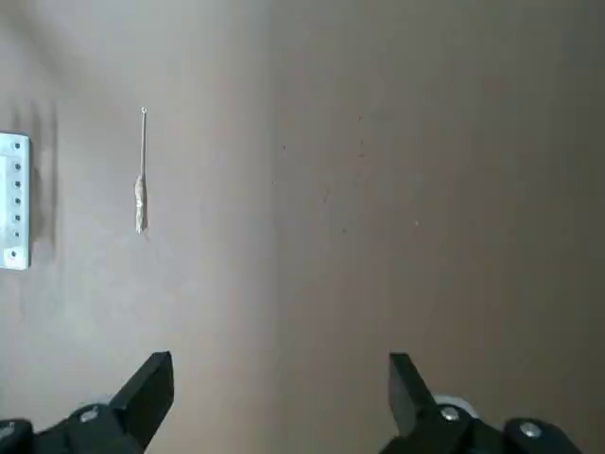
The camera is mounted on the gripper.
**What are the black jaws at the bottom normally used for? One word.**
Gripping

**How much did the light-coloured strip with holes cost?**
Can't tell from the photo.

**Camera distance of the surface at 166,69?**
Roughly 56.0 centimeters from the viewpoint.

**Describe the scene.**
A mostly bare, greyish-brown surface is seen with two black gripper fingers at the bottom edge. A thin, pale stick-like object with a thicker lower end lies on the left side, and a light-coloured piece with a row of small holes is partly visible at the left edge. The right side is darker and empty apart from a few small specks.

